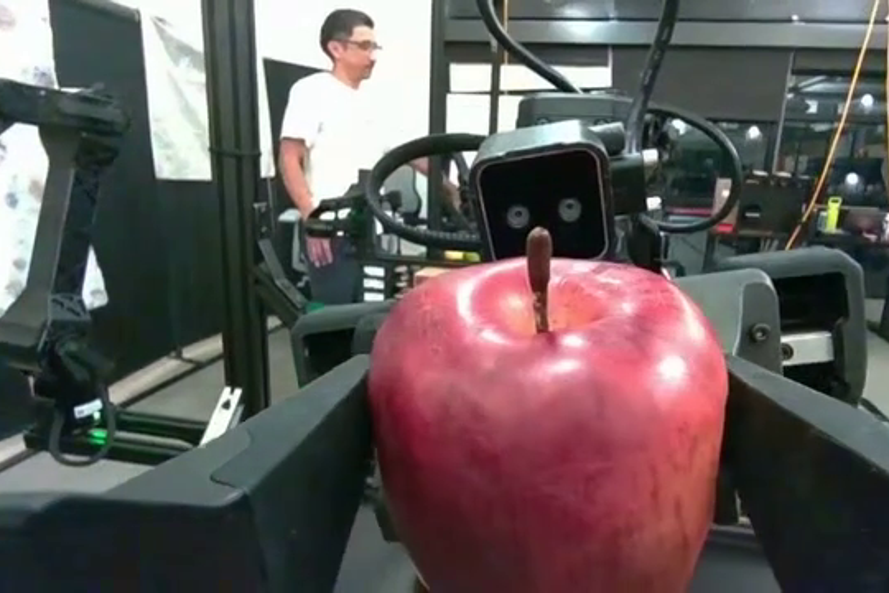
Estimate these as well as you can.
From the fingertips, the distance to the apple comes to 34 millimetres.
